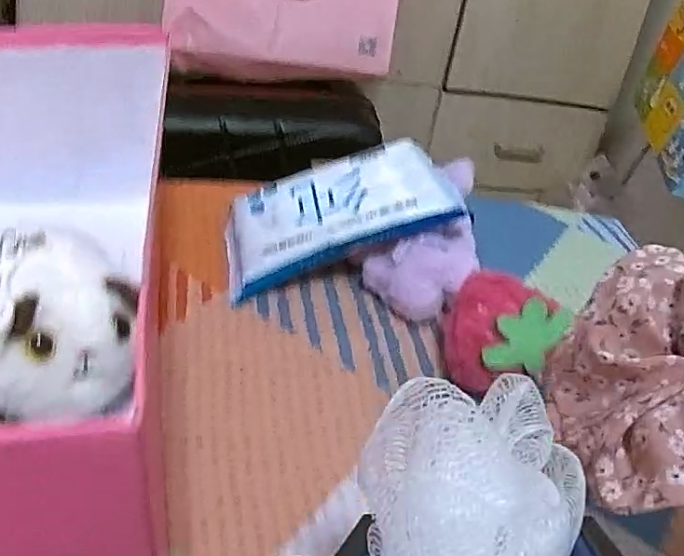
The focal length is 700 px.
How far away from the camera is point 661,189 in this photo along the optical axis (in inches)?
42.87

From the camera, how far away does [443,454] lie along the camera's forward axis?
0.406 feet

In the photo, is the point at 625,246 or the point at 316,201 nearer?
the point at 316,201

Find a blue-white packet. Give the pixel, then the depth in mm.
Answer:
[342,215], 360 mm

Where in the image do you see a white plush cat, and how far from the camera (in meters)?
(44, 330), 0.228 meters

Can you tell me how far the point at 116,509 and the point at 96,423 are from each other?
0.026 m

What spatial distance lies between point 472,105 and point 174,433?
40.22 inches

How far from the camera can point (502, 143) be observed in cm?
124.0

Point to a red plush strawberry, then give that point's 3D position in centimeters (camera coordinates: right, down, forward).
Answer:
(496, 335), at (6.8, 2.5, 30.1)

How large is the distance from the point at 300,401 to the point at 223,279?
3.74 inches

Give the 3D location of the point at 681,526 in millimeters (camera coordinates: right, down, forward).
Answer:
(145, 106, 260)

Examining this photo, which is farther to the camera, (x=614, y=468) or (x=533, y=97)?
(x=533, y=97)

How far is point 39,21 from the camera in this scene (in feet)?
3.093

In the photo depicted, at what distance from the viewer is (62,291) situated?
236 mm

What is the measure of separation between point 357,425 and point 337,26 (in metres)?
0.735

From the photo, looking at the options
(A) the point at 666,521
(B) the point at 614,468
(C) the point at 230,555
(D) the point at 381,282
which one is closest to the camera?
(B) the point at 614,468

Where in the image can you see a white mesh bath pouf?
(468, 483)

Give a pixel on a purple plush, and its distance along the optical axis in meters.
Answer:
[414,270], 0.351 meters

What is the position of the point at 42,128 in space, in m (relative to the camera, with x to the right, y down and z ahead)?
(-0.173, -0.088, 0.367)

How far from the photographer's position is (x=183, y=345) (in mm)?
318

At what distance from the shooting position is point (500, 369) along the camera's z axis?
11.60 inches

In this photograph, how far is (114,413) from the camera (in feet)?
0.839
